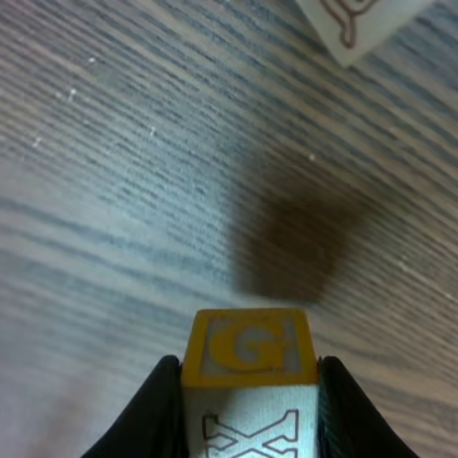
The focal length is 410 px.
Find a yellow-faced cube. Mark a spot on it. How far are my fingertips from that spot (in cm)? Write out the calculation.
Where the fingertips would meet: pixel (263, 378), depth ≈ 9.5 cm
Yellow-faced cube: pixel (249, 361), depth ≈ 8.8 cm
Forward = object depth − fingertip depth = 8.8 − 9.5 = -0.7 cm
Right of the fingertips ≈ -0.3 cm
Down from the fingertips ≈ -0.6 cm
Distance = √(forward² + right² + down²) = √((-0.7)² + (-0.3)² + (-0.6)²) = 1.0 cm
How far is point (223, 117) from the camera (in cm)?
10.6
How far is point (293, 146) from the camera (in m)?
0.11
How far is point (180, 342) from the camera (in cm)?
15.1
